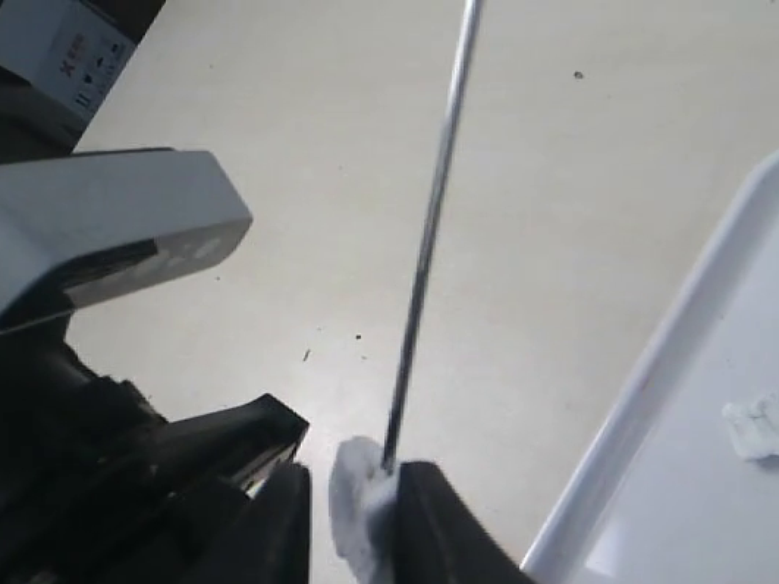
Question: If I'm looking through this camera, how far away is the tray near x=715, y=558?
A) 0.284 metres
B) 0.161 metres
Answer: A

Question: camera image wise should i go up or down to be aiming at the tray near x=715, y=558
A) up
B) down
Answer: B

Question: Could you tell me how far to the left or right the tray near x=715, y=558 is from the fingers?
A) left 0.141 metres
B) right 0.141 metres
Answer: B

